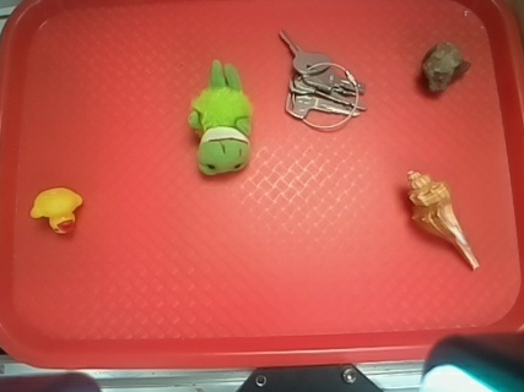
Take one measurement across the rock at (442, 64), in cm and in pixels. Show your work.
Actual size ≈ 3.5 cm
Opposite edges: (425, 80), (459, 51)
Size in pixels = √((459 − 425)² + (80 − 51)²) = 45 px
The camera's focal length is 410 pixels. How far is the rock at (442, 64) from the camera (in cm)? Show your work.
Distance from the camera = focal length × actual size / size in pixels = 410 × 3.5 / 45 = 31.9 cm
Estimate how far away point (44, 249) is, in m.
0.300
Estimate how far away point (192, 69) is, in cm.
31.8
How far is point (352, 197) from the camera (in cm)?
30.9
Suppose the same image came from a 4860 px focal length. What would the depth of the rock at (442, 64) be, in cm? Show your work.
Distance from the camera = focal length × actual size / size in pixels = 4860 × 3.5 / 45 = 378.0 cm
